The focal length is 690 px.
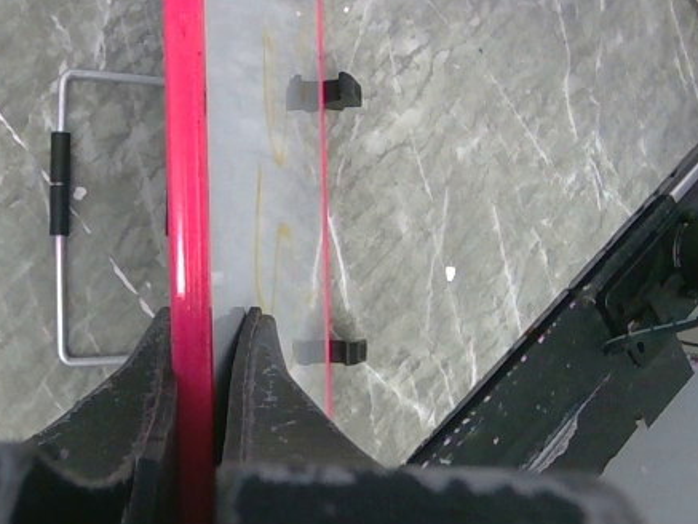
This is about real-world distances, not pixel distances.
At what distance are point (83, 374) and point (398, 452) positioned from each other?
8.14 inches

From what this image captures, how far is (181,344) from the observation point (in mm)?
101

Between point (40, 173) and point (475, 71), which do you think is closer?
point (40, 173)

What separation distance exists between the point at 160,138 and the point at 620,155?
0.359 metres

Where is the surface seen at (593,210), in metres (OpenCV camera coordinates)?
(0.177, -0.039, 0.539)

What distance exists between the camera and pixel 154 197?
366 millimetres

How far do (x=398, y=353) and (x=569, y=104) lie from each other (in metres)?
0.229

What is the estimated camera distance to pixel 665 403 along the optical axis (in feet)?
1.880

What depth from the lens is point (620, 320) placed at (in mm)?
540

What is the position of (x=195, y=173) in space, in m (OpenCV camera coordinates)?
(-0.024, -0.014, 0.104)

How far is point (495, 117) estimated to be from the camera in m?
0.491

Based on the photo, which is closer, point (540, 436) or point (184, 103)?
point (184, 103)

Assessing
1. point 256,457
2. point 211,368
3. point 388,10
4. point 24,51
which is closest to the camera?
point 256,457

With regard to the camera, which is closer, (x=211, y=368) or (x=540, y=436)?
(x=211, y=368)

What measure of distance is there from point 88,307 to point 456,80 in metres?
0.282

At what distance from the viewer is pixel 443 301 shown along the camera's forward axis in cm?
46.7

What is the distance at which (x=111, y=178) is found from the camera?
353 millimetres

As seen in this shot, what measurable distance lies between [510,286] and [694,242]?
0.512ft

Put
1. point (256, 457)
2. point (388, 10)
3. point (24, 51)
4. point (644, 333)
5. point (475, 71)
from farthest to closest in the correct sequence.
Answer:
point (644, 333)
point (475, 71)
point (388, 10)
point (24, 51)
point (256, 457)

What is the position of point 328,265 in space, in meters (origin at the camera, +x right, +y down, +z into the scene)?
(-0.014, 0.002, 0.414)

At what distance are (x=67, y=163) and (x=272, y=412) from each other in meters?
0.290

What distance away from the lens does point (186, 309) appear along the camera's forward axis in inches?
3.98

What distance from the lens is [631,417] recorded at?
55.3 cm
